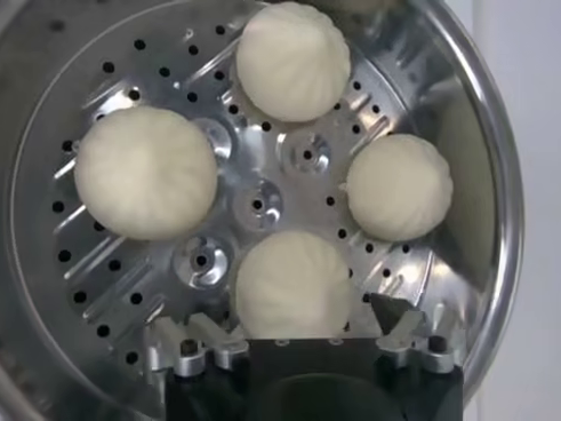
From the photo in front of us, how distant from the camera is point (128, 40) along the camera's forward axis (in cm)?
23.4

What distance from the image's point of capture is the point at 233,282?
0.781 ft

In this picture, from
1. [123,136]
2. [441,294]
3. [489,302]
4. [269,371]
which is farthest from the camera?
[441,294]

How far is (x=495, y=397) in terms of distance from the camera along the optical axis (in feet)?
1.196

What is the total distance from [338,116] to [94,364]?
22.0 cm

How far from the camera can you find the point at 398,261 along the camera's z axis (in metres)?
0.270

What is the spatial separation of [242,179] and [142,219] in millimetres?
77

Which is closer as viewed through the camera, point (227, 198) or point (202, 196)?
point (202, 196)

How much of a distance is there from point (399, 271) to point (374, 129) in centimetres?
10.4

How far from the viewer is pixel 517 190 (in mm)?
237

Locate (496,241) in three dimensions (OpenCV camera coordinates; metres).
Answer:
(0.135, 0.020, 0.232)

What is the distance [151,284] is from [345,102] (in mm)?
179

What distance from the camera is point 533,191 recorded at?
42.2 cm

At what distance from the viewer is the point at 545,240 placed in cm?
40.7

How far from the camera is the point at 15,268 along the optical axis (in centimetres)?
19.8

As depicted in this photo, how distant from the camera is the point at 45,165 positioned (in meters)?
0.214

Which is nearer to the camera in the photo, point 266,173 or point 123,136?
point 123,136

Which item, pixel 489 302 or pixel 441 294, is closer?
pixel 489 302

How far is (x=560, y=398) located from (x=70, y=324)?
0.442 metres

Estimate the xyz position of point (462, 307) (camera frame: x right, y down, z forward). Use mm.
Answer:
(122, 65, 249)

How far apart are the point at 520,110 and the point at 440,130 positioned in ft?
0.857

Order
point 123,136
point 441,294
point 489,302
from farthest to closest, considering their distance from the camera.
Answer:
point 441,294, point 489,302, point 123,136

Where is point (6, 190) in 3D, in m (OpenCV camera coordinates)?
(-0.145, -0.011, 0.199)
